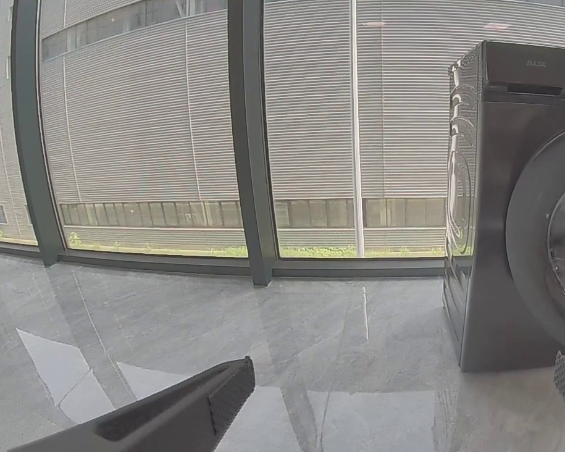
### For my depth test, please say which of pixel (498, 336) and pixel (309, 236) is the farther object.
a) pixel (309, 236)
b) pixel (498, 336)
a)

### What's the z-distance of pixel (410, 133) from the camera?
a) 112.9 centimetres
b) 11.3 centimetres
c) 24.3 centimetres
d) 52.4 centimetres
a)

### Please tell me the depth of pixel (287, 230) as seen from the camera.
a) 143.7 centimetres
b) 76.3 centimetres
c) 40.6 centimetres
a)

### Which object, pixel (346, 138) or pixel (494, 225), has more distance to the camera?
a) pixel (494, 225)
b) pixel (346, 138)
b)

### how far away is pixel (525, 81) from the camera in this shot
a) 29.8 centimetres
b) 13.9 centimetres
c) 20.3 centimetres
d) 43.7 centimetres
d)

